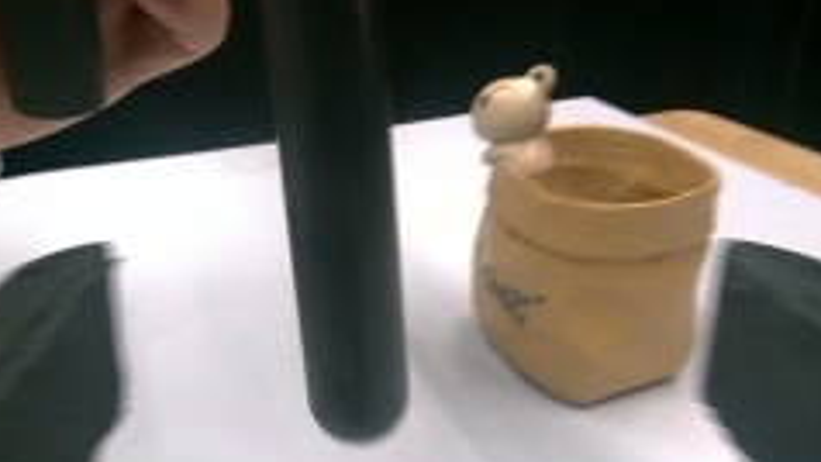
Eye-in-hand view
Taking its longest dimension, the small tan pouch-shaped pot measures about 104 millimeters.
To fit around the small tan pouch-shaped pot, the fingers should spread 73 millimeters.
